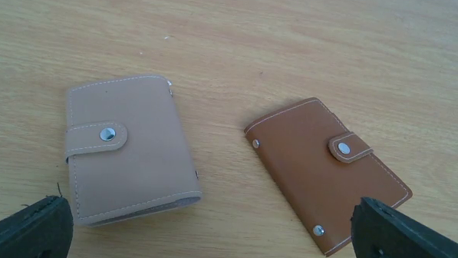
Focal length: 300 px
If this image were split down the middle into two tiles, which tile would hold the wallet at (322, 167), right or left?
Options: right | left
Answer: right
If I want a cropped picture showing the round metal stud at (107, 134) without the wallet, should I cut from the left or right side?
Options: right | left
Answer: right
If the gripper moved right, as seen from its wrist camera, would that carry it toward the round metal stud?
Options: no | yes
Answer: no
